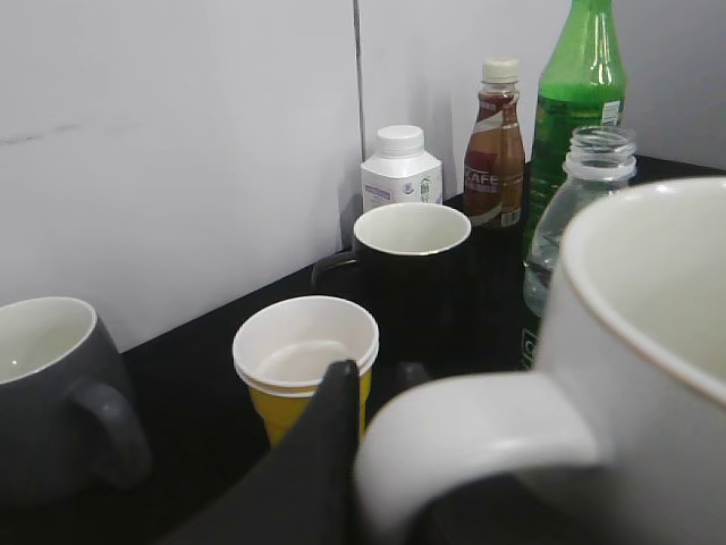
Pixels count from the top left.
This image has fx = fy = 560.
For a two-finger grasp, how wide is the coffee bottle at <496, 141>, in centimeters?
Roughly 4.6cm.
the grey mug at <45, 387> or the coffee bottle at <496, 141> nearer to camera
The grey mug.
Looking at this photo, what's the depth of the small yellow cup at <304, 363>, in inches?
Roughly 10.8in.
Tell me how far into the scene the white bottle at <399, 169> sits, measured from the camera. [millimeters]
Roughly 414mm.
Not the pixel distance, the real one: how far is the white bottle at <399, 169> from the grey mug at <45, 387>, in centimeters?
Roughly 26.4cm.
